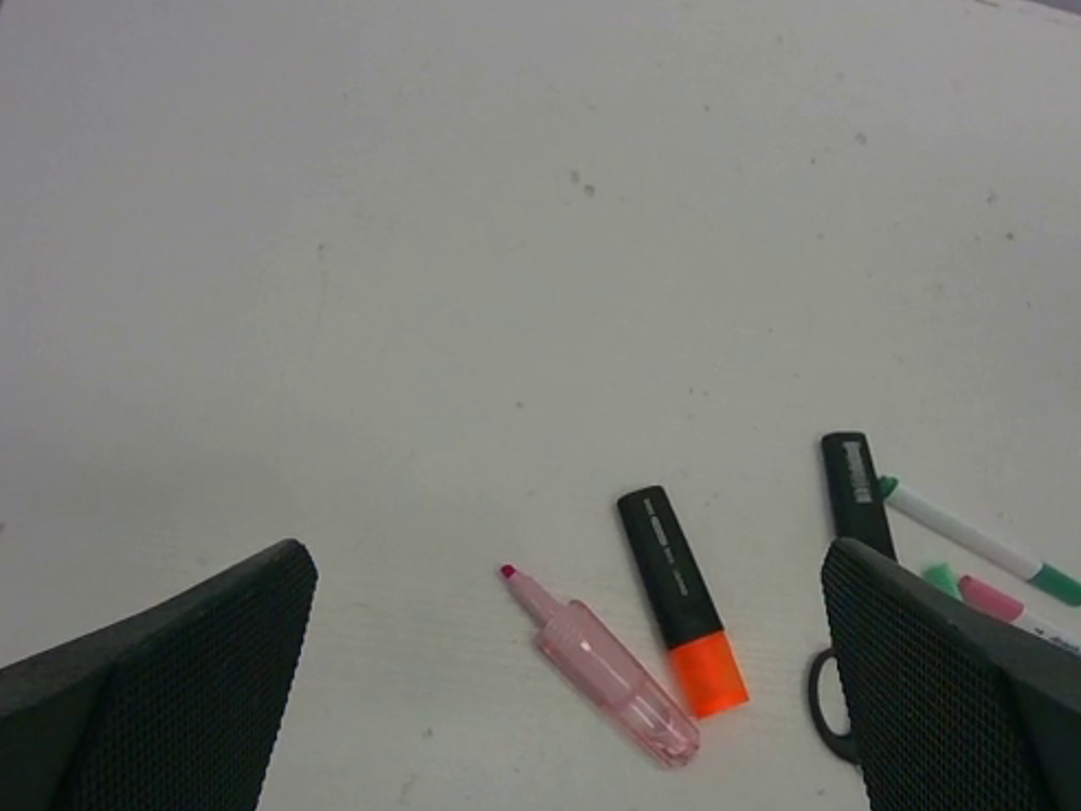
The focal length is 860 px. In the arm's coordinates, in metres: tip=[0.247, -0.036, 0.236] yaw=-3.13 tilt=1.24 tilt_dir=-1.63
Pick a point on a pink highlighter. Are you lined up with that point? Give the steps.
Pink highlighter: pixel (609, 658)
Where the gripper would land, going straight down: (470, 720)
Gap right in the picture ≈ 0.056 m
Gap up in the picture ≈ 0.024 m
Picture right, in the arm's axes = (cos(yaw), sin(yaw)) = (cos(-3.13), sin(-3.13)) = (-1.000, -0.012)
Picture up, in the arm's axes = (-sin(yaw), cos(yaw)) = (0.012, -1.000)
Move = gap right × picture right + gap up × picture up = 0.056 × (-1.000, -0.012) + 0.024 × (0.012, -1.000) = (-0.056, -0.025) m
Target = tip + move = (0.247, -0.036) + (-0.056, -0.025) = (0.191, -0.061) m
Length of the move = √((-0.056)² + (-0.025)²) = 0.061 m
Lined up (within 0.02 m)? 0.061 ≥ 0.02, so no
